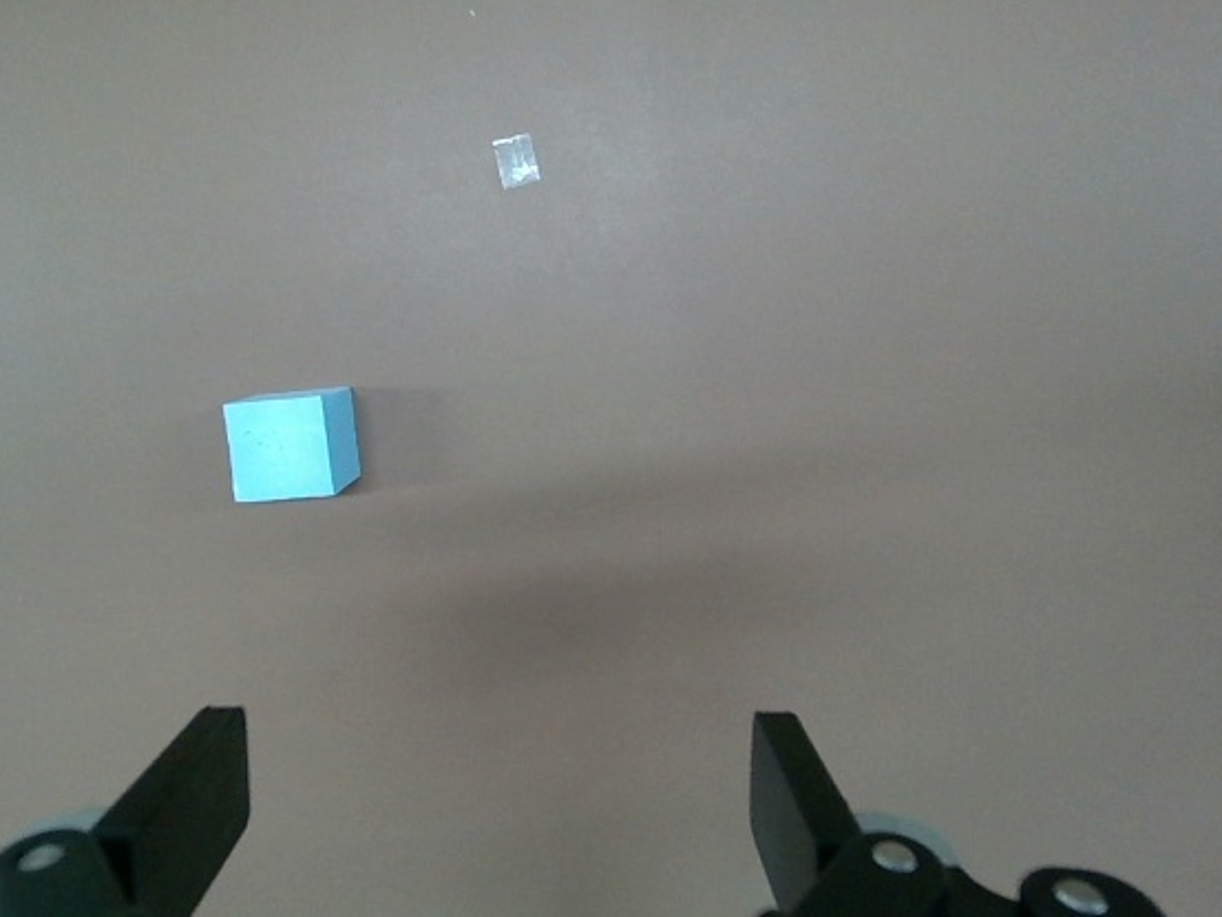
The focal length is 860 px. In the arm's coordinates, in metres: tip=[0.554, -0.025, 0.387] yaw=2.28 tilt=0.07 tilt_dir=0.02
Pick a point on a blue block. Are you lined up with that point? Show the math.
Blue block: at (292, 440)
Where the gripper would land: (570, 412)
Offset right in the image ≈ -0.162 m
Offset up in the image ≈ -0.005 m
Image right, in the arm's axes = (cos(yaw), sin(yaw)) = (cos(2.28), sin(2.28)) = (-0.651, 0.759)
Image up, in the arm's axes = (-sin(yaw), cos(yaw)) = (-0.759, -0.651)
Move = offset right * image right + offset up * image up = -0.162 * (-0.651, 0.759) + (-0.005) * (-0.759, -0.651) = (0.109, -0.120) m
Goal = tip + move = (0.554, -0.025) + (0.109, -0.120) = (0.663, -0.145) m
Distance to move = sqrt(0.109^2 + (-0.120)^2) = 0.162 m
Lined up (within 0.02 m)? 0.162 >= 0.02, so no
